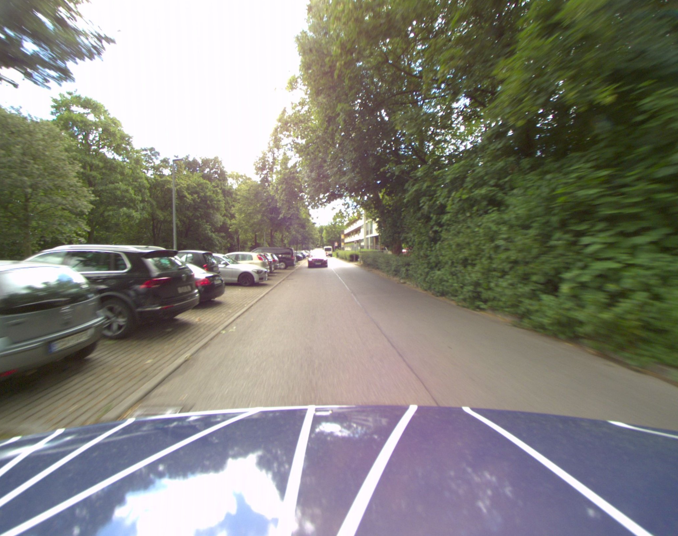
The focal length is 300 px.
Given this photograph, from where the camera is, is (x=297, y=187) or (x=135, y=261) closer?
(x=135, y=261)

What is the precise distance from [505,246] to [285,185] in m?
16.0

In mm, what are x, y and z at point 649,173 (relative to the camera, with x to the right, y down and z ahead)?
(3963, -1221, 4234)

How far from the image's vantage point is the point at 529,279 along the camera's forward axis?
198 inches

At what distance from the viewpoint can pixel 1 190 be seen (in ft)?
35.5

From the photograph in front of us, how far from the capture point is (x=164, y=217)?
28.2 meters

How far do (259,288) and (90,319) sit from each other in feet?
31.2

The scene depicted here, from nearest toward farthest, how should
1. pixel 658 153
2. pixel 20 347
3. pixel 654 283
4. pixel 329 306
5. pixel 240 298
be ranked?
pixel 20 347
pixel 654 283
pixel 658 153
pixel 329 306
pixel 240 298

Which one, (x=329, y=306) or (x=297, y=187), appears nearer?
(x=329, y=306)

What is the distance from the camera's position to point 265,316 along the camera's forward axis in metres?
7.70

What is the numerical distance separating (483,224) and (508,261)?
1.36 meters

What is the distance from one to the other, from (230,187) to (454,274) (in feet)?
127

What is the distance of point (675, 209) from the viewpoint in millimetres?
4213

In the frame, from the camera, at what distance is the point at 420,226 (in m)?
9.60

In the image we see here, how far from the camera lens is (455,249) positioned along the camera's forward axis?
714 cm

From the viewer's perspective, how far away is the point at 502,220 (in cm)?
632

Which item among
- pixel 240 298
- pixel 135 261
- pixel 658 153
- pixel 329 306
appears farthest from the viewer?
pixel 240 298

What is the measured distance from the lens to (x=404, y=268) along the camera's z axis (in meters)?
13.4

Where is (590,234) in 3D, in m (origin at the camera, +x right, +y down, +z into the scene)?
(3.53, -0.49, 4.62)

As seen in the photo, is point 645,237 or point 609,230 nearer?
point 645,237

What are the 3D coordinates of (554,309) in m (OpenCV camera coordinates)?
(3.32, 0.63, 5.07)

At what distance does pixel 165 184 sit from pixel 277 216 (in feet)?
41.4

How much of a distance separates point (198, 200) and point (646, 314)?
34.4 meters
